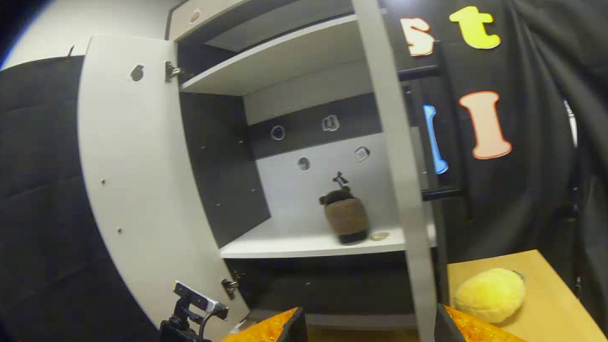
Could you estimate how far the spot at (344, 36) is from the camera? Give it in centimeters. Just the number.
50.2
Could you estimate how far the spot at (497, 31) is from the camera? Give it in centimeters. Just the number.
81.4
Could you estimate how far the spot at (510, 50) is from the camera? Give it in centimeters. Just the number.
80.6
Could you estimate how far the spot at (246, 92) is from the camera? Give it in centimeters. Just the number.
78.9
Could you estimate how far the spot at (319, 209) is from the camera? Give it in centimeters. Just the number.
78.2
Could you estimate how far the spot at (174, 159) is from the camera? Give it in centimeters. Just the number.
55.4
